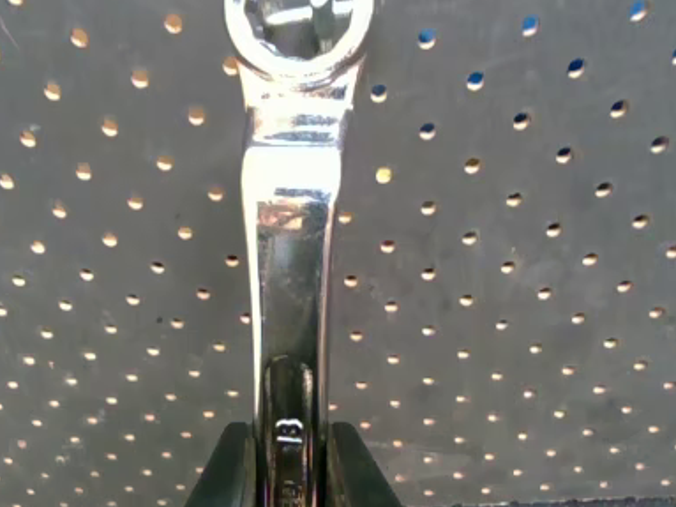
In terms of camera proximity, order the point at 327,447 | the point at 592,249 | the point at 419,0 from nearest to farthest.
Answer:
the point at 327,447 → the point at 419,0 → the point at 592,249

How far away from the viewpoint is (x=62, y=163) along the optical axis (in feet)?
0.548

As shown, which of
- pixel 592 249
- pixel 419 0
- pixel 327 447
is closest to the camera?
pixel 327 447

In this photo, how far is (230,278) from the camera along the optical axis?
196 mm

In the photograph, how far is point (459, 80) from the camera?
0.158m

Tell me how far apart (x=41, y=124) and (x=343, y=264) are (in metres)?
0.104

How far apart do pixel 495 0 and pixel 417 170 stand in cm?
5.0

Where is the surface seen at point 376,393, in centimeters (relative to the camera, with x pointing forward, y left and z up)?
(23.3, -1.5, -5.6)

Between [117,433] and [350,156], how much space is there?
0.167 metres

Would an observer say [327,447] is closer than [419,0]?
Yes

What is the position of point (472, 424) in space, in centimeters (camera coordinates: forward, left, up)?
(24.7, -5.5, -7.2)

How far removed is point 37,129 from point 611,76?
16.1 centimetres

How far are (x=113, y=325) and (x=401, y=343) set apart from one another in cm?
10.9

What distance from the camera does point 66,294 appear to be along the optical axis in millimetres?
197

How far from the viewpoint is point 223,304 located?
0.665ft

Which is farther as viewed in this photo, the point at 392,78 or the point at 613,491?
the point at 613,491

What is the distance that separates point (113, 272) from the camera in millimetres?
193

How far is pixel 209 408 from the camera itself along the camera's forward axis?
237 mm

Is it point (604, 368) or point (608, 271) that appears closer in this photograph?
point (608, 271)

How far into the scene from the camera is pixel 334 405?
23.7 cm

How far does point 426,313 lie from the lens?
20.8 centimetres

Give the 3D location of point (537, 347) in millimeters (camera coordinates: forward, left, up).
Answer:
(222, -73, -35)

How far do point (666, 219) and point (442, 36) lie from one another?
95 millimetres
